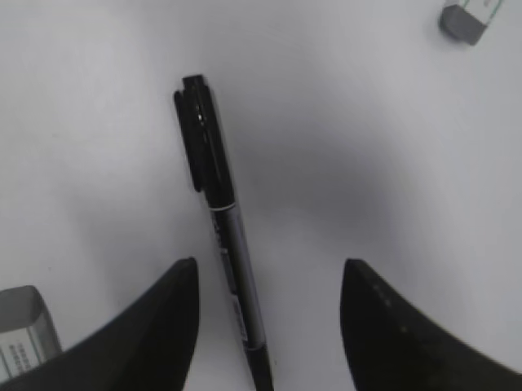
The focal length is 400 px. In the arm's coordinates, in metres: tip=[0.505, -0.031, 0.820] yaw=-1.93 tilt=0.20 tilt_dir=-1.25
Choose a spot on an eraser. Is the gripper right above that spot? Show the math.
Eraser: pixel (466, 18)
Going straight down, the gripper lands at: (251, 242)
Error right in the image ≈ 0.077 m
Error up in the image ≈ 0.087 m
Image right, in the arm's axes = (cos(yaw), sin(yaw)) = (cos(-1.93), sin(-1.93)) = (-0.352, -0.936)
Image up, in the arm's axes = (-sin(yaw), cos(yaw)) = (0.936, -0.352)
Move = error right * image right + error up * image up = 0.077 * (-0.352, -0.936) + 0.087 * (0.936, -0.352) = (0.054, -0.103) m
New position = tip + move = (0.505, -0.031) + (0.054, -0.103) = (0.559, -0.134) m
Length of the move = sqrt(0.054^2 + (-0.103)^2) = 0.116 m
Lined up (within 0.02 m)? 0.116 >= 0.02, so no
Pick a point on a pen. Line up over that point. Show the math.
Pen: pixel (194, 107)
Going straight down, the gripper lands at: (251, 242)
Error right in the image ≈ -0.020 m
Error up in the image ≈ 0.054 m
Image right, in the arm's axes = (cos(yaw), sin(yaw)) = (cos(-1.93), sin(-1.93)) = (-0.352, -0.936)
Image up, in the arm's axes = (-sin(yaw), cos(yaw)) = (0.936, -0.352)
Move = error right * image right + error up * image up = -0.020 * (-0.352, -0.936) + 0.054 * (0.936, -0.352) = (0.058, 0.000) m
New position = tip + move = (0.505, -0.031) + (0.058, 0.000) = (0.563, -0.031) m
Length of the move = sqrt(0.058^2 + 0.000^2) = 0.058 m
Lined up before moving (within 0.02 m)? 0.058 >= 0.02, so no
